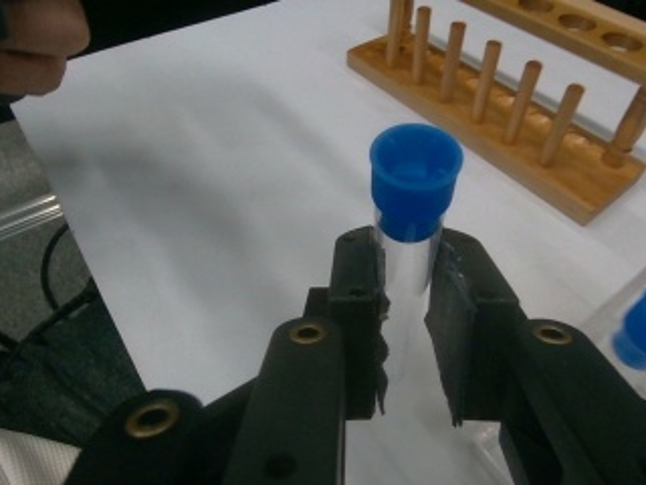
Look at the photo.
Distance of point (223, 89) from the lens?
(A) 0.375 m
(B) 0.230 m
(C) 0.612 m

A

Give me the range from the camera to point (128, 215).
(A) 0.288 m
(B) 0.044 m
(C) 0.082 m
(D) 0.154 m

A

Distance between point (223, 89) and point (128, 215) please
(A) 0.146 m
(B) 0.214 m
(C) 0.315 m

A

Which is nearer in depth, point (69, 136) or point (253, 221)?
(A) point (253, 221)
(B) point (69, 136)

A

Please give distance of point (97, 162) from point (69, 136).
(A) 0.081 m
(B) 0.152 m
(C) 0.044 m

C

Quick one: depth of point (97, 162)?
(A) 0.072 m
(B) 0.153 m
(C) 0.322 m

C

Could you estimate how far point (3, 298) is from the camera?
(A) 1.048 m
(B) 1.595 m

A

